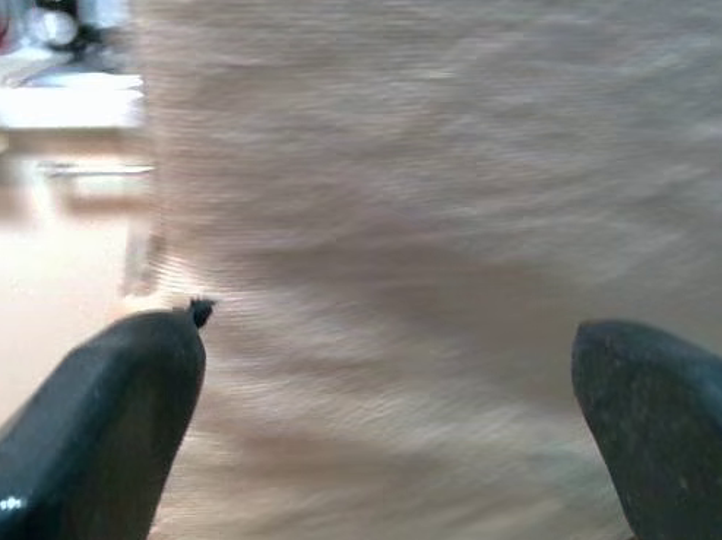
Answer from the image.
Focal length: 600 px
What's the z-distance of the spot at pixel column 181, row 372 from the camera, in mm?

~88 millimetres

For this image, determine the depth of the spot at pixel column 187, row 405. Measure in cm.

~9.3 centimetres

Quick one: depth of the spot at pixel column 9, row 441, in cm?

~6.0 centimetres

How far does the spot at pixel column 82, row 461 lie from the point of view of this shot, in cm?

~5.9 centimetres

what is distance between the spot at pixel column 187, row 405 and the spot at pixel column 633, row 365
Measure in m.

~0.067 metres

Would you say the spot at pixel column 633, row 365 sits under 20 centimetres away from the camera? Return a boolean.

true

